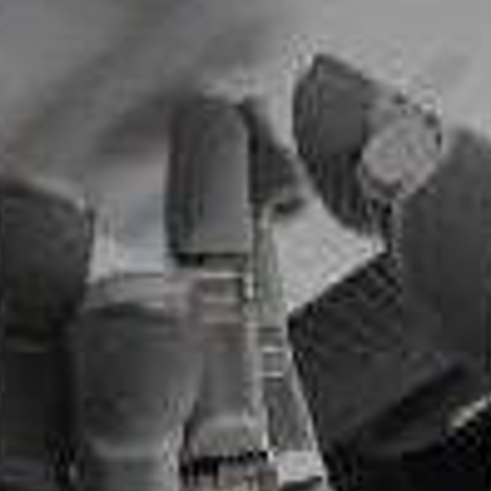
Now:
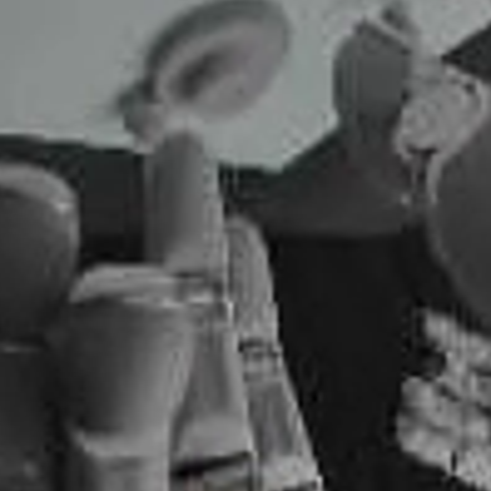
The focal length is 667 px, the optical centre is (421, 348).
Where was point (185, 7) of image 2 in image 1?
out of view
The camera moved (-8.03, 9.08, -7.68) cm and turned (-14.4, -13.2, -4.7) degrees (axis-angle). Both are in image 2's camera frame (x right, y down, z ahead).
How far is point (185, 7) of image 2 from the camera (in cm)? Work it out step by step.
Same point in image 1: out of view, so can't triangulate
Depth by eye ≈ 22.9 cm
